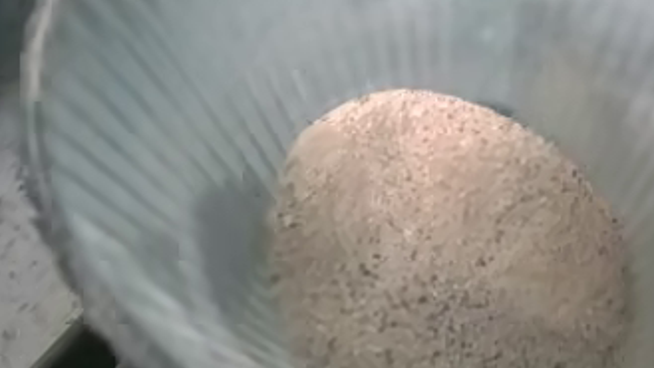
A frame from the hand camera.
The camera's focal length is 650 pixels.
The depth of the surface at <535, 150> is 13.0 centimetres.
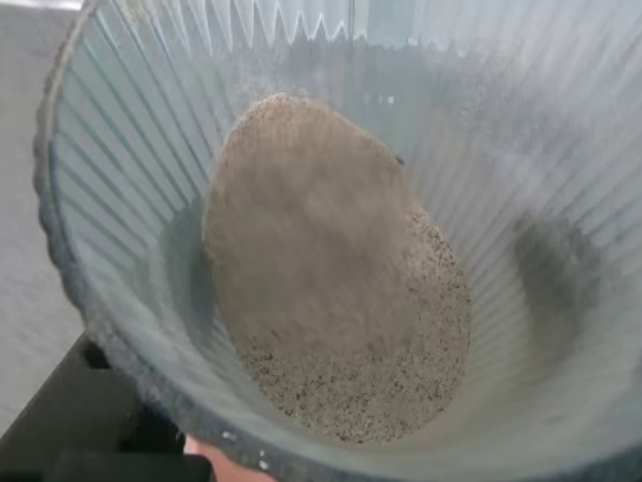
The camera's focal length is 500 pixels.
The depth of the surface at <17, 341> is 31.1 centimetres.
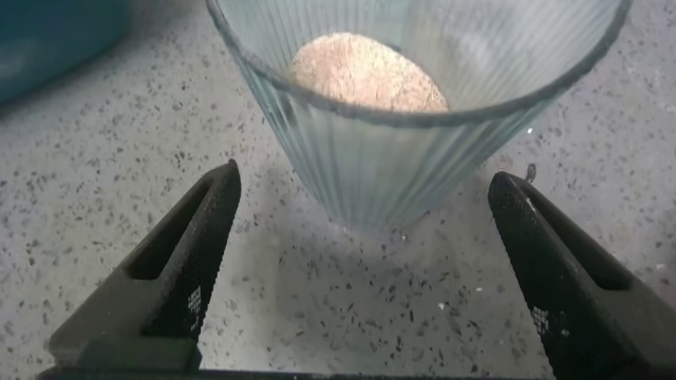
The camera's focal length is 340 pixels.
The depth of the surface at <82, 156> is 17.5 centimetres.
